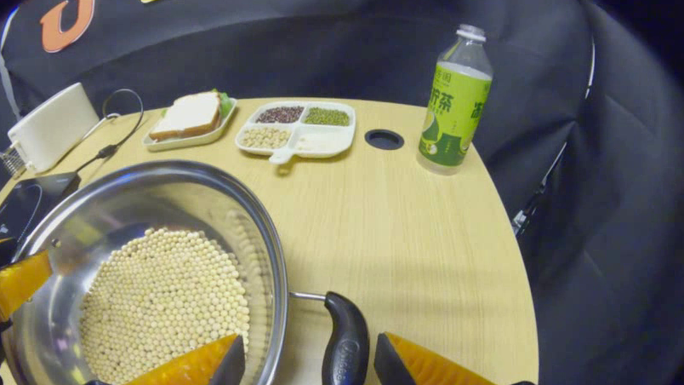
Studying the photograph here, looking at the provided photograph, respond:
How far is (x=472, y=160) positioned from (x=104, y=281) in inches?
18.46

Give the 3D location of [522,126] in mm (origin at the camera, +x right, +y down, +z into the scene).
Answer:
(453, -207, 560)

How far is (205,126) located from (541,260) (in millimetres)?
887

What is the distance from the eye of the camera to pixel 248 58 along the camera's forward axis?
1.759 feet

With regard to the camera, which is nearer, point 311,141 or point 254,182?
point 254,182

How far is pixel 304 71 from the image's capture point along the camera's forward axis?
0.56m

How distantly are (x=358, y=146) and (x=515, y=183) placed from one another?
1.928 ft

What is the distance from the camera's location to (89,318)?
147 millimetres

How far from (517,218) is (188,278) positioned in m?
0.95

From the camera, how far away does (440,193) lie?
0.29m

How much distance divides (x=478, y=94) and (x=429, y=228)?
0.17 metres

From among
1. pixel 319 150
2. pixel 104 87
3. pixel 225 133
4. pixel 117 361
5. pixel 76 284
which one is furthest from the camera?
pixel 104 87

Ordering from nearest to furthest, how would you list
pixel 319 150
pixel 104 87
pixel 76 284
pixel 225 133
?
pixel 76 284 < pixel 319 150 < pixel 225 133 < pixel 104 87

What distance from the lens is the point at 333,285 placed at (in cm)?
20.5

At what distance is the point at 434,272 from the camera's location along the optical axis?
21.6cm

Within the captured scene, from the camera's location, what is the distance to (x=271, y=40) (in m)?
0.51

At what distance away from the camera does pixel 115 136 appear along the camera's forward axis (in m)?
0.43

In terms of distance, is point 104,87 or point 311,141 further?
point 104,87

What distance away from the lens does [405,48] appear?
505mm

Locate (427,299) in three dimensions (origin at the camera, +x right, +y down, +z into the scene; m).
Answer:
(0.071, 0.093, 0.197)

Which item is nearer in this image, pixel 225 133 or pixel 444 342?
pixel 444 342

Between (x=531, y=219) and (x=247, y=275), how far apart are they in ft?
2.97

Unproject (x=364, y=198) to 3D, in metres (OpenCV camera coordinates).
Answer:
(0.024, 0.006, 0.285)
